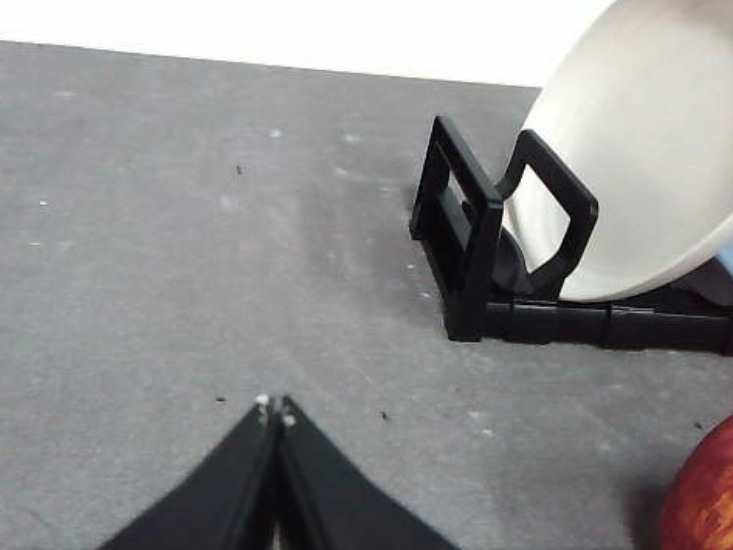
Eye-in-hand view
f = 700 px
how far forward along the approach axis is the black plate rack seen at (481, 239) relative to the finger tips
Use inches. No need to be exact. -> The black plate rack seen at (481, 239): 8 in.
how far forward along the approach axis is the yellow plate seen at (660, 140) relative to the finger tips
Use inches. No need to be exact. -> The yellow plate seen at (660, 140): 11 in.
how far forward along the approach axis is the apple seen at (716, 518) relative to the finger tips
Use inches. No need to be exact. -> The apple seen at (716, 518): 2 in.
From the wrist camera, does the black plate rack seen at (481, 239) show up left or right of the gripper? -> Should be right.
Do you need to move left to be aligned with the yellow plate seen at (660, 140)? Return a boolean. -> false
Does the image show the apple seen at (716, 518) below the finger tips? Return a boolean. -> True.
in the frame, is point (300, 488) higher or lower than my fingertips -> Point (300, 488) is lower in the frame.
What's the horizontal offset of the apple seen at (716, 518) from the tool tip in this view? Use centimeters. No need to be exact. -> About 13 cm to the right.
